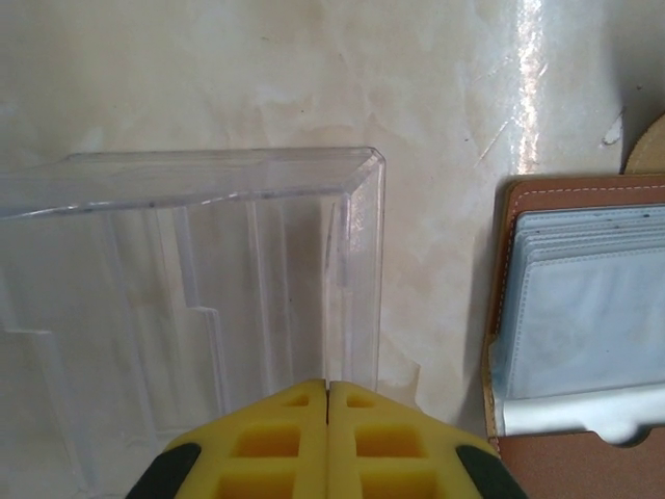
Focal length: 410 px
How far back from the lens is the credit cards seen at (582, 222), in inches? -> 5.3 inches
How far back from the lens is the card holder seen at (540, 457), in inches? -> 6.0 inches
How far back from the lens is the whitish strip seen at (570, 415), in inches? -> 6.2 inches
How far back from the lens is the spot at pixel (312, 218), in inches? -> 5.2 inches
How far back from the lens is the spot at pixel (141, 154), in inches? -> 4.8 inches
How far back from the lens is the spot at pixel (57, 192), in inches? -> 4.9 inches
